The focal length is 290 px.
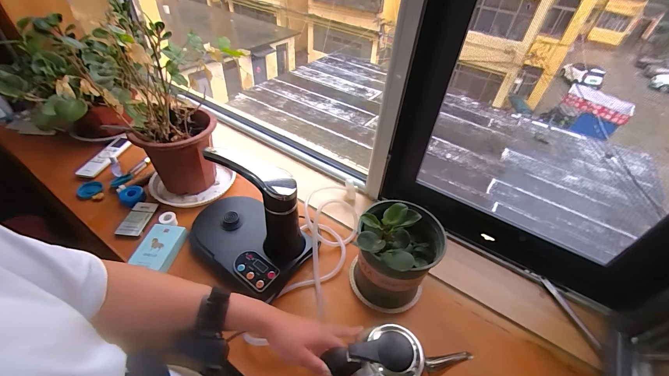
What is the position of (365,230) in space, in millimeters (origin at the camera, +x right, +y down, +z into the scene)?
(51, 71, 488)

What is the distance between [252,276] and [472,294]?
44.9cm

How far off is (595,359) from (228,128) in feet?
3.492

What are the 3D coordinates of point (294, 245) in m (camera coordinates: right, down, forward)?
(-0.094, 0.136, 0.695)

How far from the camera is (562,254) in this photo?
2.090ft

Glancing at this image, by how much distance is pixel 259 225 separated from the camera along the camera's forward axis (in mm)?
670

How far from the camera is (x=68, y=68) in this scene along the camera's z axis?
63.4 cm

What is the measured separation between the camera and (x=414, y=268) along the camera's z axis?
465mm

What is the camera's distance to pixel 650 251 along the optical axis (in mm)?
541

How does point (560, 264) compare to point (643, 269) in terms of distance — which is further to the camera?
point (560, 264)

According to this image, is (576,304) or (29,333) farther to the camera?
(576,304)

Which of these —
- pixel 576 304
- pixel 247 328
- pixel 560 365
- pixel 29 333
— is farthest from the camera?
pixel 576 304

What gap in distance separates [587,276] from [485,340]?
0.922ft

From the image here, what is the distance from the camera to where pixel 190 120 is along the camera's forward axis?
74.3 cm

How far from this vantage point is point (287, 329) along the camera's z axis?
40.9 cm

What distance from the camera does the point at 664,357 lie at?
0.528m

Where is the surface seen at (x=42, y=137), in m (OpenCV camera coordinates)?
(-0.885, -0.154, 0.892)

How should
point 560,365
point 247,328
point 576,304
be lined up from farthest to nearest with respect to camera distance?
point 576,304 > point 560,365 > point 247,328

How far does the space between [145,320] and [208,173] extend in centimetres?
45.3

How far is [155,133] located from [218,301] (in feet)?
1.461

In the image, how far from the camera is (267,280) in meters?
0.569

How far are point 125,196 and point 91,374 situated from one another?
616 mm

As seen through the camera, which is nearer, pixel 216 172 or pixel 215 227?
pixel 215 227
